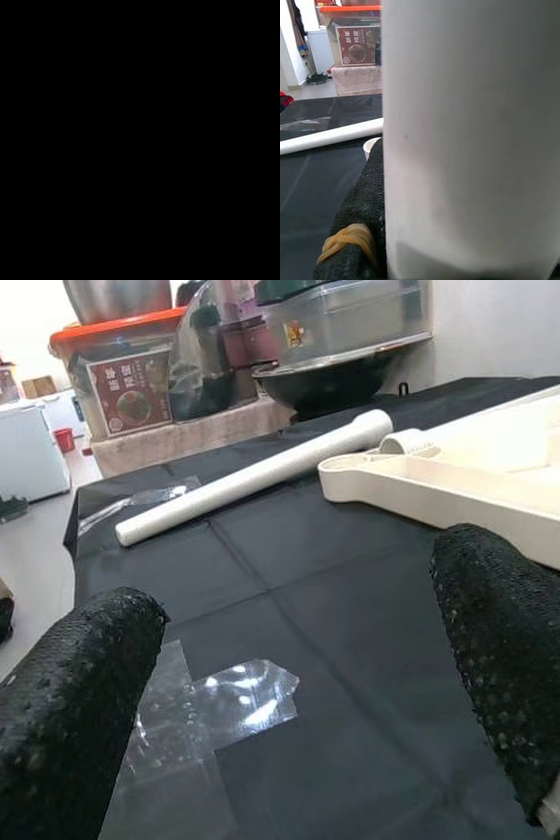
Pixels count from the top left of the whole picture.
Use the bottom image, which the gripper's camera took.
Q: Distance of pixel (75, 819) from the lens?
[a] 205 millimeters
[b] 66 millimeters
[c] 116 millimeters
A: [b]
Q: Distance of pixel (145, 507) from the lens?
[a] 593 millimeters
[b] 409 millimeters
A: [a]
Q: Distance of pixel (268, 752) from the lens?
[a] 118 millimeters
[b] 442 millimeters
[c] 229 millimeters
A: [c]
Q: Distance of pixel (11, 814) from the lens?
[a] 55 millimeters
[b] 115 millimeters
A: [a]
